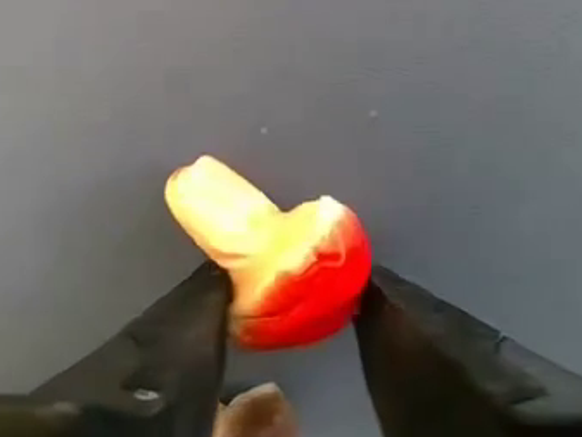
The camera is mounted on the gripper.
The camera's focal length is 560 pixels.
- Work out how far the spot at pixel [539, 163] is from the camera's viewpoint. Reply in plain English.
- 4.0 inches from the camera.
- What distance separates the spot at pixel [398, 235] from the spot at pixel [221, 68]? Reply in plain English.
- My estimate is 1.8 inches.
- Tell me the distance between the spot at pixel [66, 45] and the spot at pixel [171, 223]. Reply in plain English.
- Roughly 1.5 inches.
- how about the spot at pixel [171, 223], is it farther than 9.2 inches from the camera
- no
- How far away does the spot at pixel [572, 80] sit from the point where this was shot? Reply in plain English.
- The camera is 3.8 inches from the spot at pixel [572, 80].
- In this picture, how far from the camera is the spot at pixel [221, 68]? Reply in plain English.
- 3.7 inches from the camera.
- Can you tell how far the spot at pixel [66, 45] is from the camera? Reply in plain English.
- Roughly 3.6 inches.
